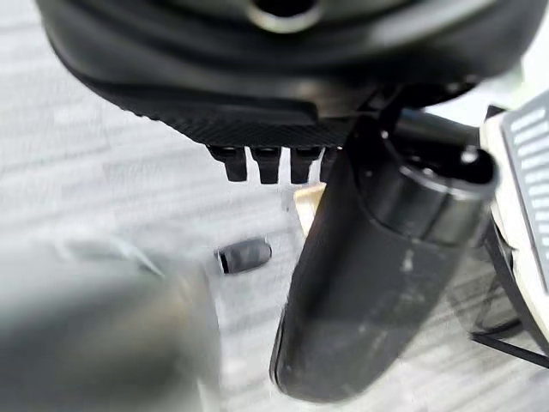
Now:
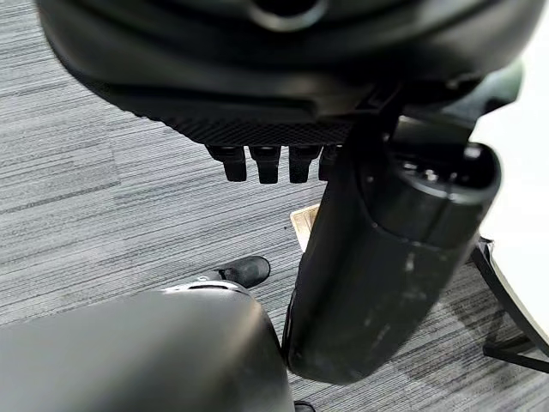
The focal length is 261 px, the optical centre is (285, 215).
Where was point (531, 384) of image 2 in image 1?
[508, 368]
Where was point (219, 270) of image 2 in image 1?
[219, 254]
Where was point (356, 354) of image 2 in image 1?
on the gripper
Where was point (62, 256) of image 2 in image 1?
[46, 227]
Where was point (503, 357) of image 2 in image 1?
[487, 343]
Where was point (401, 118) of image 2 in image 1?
on the gripper
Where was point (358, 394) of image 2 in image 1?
hidden
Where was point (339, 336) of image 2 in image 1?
on the gripper
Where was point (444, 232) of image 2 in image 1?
on the gripper
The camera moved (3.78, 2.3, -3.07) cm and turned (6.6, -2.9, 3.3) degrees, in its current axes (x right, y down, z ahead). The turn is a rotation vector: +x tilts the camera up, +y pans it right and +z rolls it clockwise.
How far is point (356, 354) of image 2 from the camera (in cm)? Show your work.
Match in image 1: it moves with the camera, so can't triangulate
Estimated depth ≈ 6.7 cm
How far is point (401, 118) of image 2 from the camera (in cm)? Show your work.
Match in image 1: it moves with the camera, so can't triangulate
Estimated depth ≈ 4.9 cm
